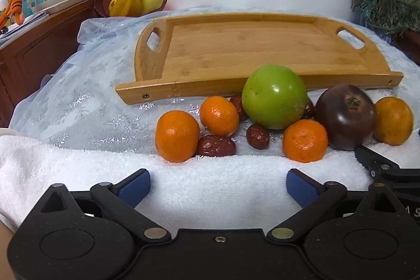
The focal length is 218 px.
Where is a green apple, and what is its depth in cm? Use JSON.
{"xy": [274, 96], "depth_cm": 17.2}
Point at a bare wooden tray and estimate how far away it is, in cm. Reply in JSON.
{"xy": [250, 51], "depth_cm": 30.0}
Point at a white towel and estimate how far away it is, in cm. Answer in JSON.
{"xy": [104, 167], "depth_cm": 16.2}
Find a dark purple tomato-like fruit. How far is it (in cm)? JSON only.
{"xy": [346, 116], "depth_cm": 16.6}
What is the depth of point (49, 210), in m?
0.07
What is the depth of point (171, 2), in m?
0.68
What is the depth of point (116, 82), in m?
0.26
